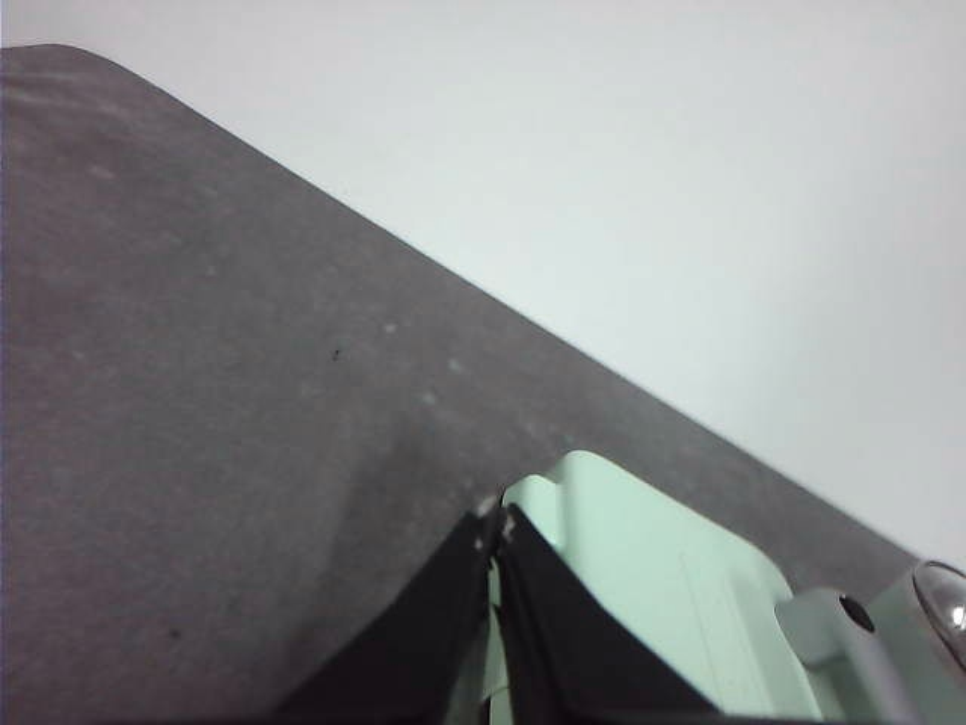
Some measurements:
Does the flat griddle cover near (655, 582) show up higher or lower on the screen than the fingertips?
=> lower
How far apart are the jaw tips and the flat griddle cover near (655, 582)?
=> 226 millimetres
